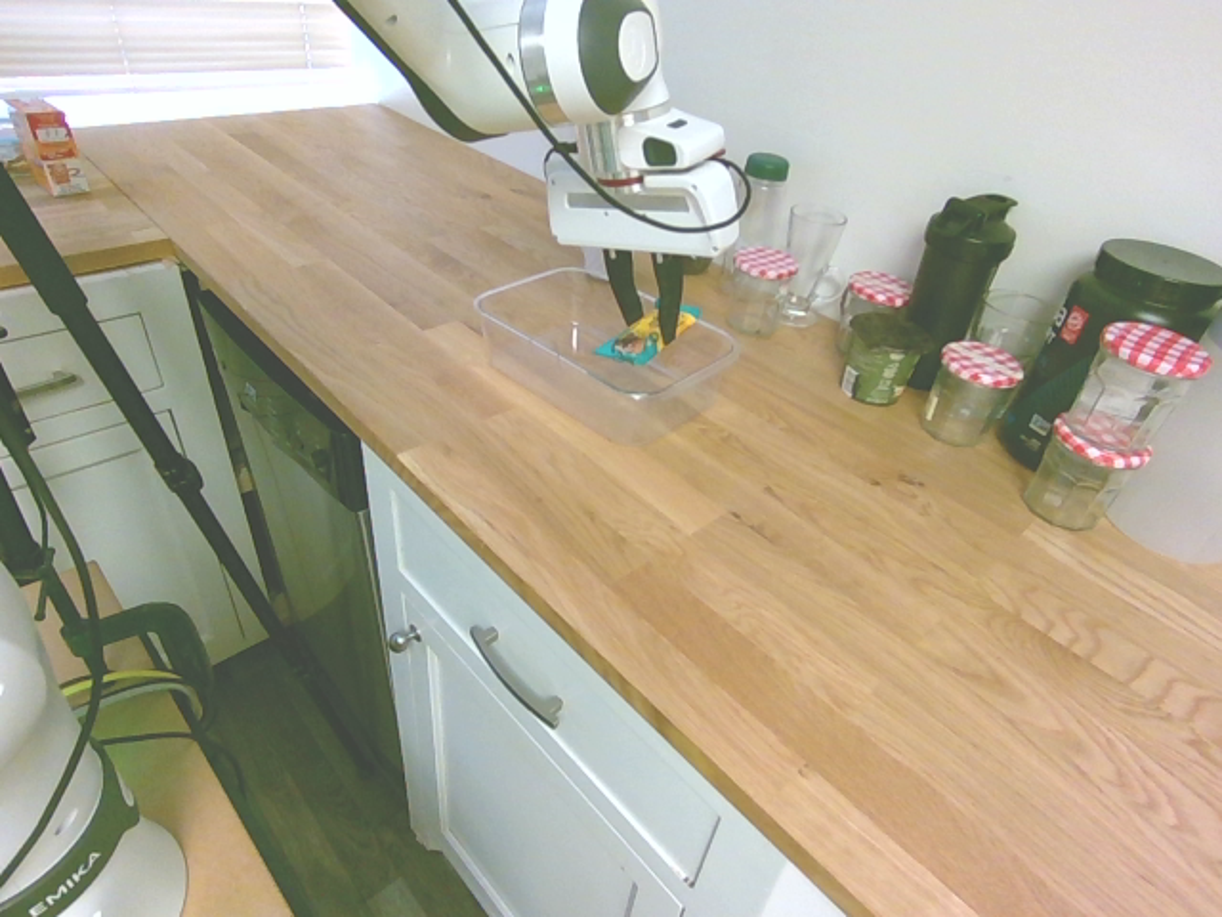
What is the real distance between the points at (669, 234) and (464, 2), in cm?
24.1
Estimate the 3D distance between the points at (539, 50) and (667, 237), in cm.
20.3
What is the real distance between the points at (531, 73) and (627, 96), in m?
0.071
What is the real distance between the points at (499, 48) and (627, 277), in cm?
25.7
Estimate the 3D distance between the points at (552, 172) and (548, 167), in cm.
2.2
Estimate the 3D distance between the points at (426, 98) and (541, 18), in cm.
10.9
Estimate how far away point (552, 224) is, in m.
0.746
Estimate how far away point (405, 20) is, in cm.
48.8
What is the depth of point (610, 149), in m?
0.628
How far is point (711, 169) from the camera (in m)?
0.625
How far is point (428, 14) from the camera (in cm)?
51.2
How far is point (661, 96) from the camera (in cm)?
62.1
